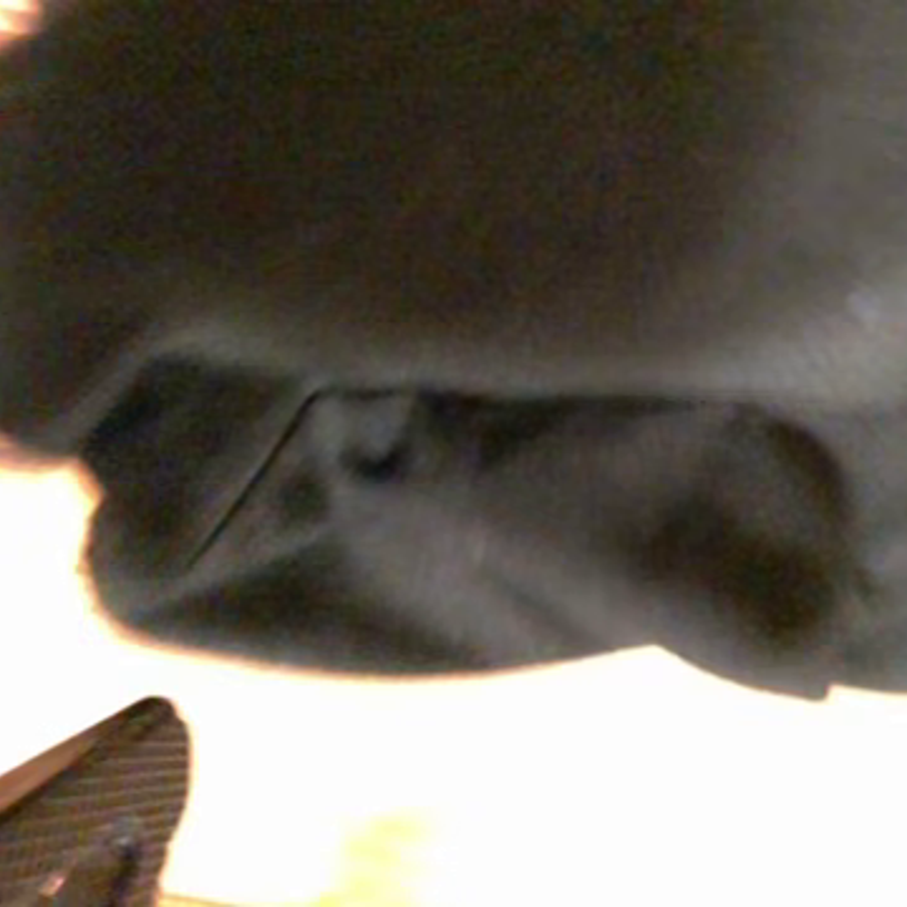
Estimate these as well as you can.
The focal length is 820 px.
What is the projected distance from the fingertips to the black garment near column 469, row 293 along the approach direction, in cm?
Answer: Roughly 6.4 cm ahead of the tips.
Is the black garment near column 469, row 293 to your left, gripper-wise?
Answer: Yes
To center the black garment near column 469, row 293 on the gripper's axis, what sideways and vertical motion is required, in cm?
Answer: It's 1.5 cm to the left and 3.6 cm up.
